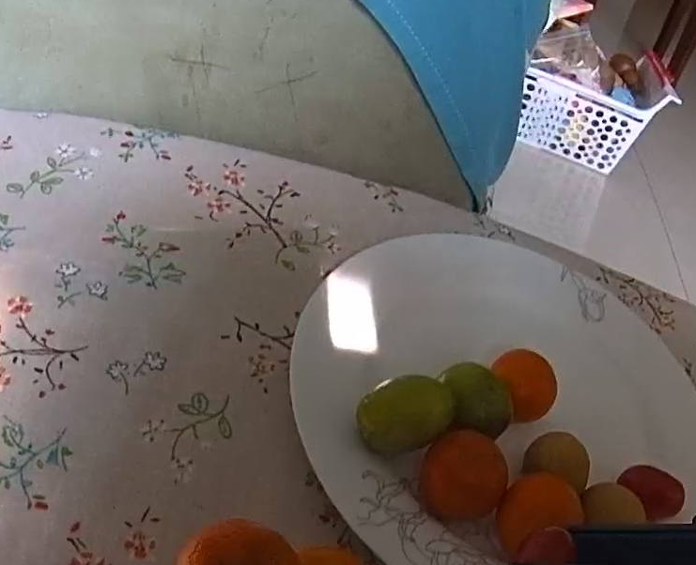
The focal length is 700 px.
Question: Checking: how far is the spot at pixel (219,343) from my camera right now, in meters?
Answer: Approximately 0.281 m.

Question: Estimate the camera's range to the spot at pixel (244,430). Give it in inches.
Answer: Estimated at 10.0 in.

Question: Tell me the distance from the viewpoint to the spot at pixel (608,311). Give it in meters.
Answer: Roughly 0.345 m from the viewpoint.

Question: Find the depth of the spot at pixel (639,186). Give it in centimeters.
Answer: It's about 131.3 cm away.

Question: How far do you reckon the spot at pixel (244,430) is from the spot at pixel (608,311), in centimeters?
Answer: I'd say 20.0 cm.

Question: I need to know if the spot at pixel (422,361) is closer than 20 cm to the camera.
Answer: No

